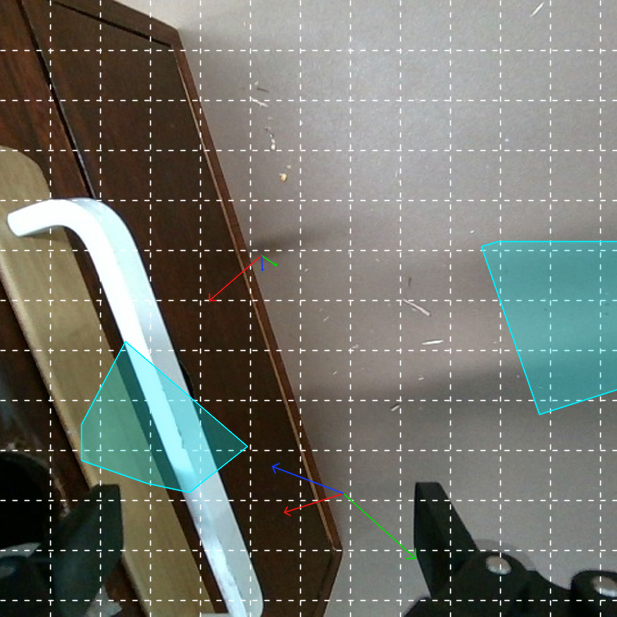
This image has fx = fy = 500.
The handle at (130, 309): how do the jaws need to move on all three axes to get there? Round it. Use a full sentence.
Seen from the gripper's frame, the fingertips reach the handle at (130, 309) by moving 4cm left, 7cm up and 1cm back.
